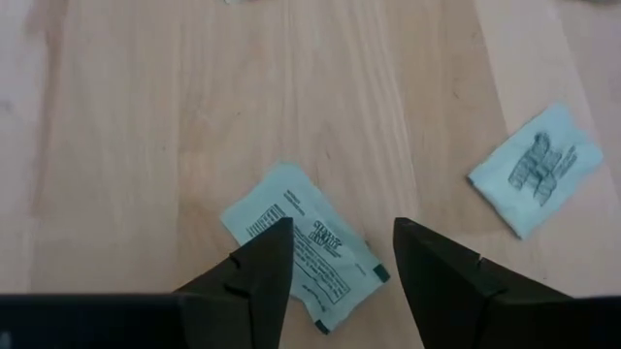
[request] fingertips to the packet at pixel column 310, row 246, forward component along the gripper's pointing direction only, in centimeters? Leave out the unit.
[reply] 0.5
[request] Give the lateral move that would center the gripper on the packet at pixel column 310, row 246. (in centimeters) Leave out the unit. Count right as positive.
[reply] -1.1
